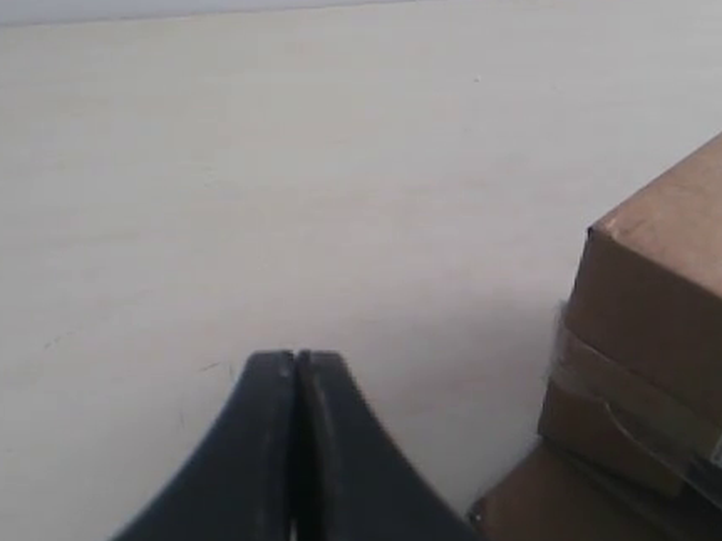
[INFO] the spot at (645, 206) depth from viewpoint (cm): 28.9
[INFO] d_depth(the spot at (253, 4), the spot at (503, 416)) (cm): 30.7
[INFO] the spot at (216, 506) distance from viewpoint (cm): 7.8
